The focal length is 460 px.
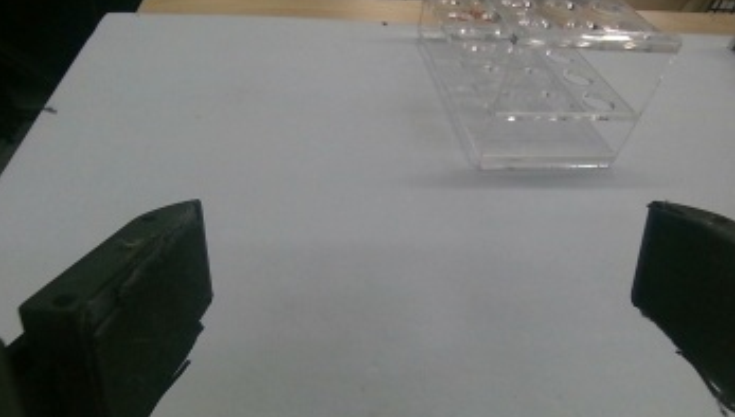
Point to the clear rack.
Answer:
[543, 85]

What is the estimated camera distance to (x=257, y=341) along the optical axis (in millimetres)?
160

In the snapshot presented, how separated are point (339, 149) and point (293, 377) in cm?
12.5

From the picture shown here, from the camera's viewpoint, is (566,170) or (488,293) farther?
(566,170)

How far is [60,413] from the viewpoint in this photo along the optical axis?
6.2cm

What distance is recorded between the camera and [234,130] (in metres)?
0.24

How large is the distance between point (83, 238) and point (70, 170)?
4.6 cm

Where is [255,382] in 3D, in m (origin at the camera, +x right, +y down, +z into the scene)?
(-0.037, 0.057, 0.150)

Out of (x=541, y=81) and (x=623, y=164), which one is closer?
(x=541, y=81)

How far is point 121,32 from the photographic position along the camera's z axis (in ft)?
1.02

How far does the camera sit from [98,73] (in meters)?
0.27

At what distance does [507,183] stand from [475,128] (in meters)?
0.04

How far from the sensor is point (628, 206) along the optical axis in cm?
23.1

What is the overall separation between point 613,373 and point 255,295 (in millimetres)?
134

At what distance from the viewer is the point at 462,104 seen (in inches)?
10.56

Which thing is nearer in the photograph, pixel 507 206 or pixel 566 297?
pixel 566 297

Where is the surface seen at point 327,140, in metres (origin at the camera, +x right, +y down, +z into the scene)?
(-0.021, -0.036, 0.246)

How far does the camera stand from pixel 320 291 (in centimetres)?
17.8
